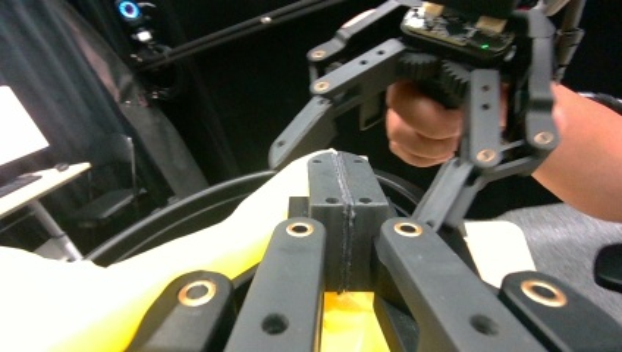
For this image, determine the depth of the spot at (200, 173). 1.56 m
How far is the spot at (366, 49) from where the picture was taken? 0.18 m
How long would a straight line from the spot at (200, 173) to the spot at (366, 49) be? 1.50 m
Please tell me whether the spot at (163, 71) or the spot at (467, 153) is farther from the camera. The spot at (163, 71)
